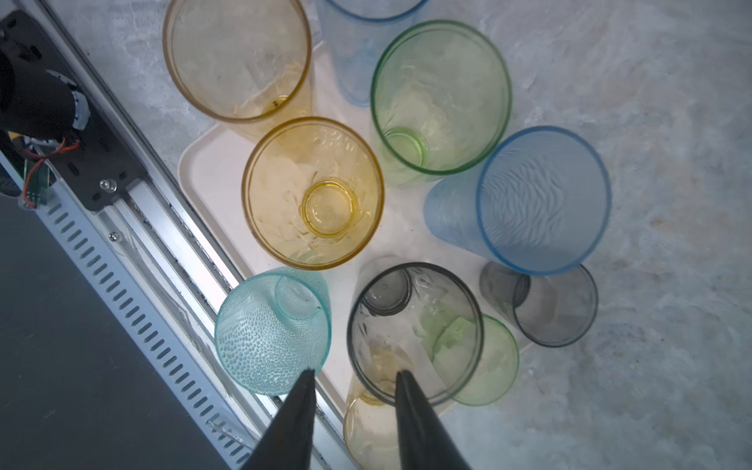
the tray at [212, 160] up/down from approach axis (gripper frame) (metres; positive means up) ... 0.027
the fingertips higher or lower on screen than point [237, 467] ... higher
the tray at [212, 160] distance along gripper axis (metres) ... 0.229
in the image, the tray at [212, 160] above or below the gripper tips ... above
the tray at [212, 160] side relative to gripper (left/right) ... left
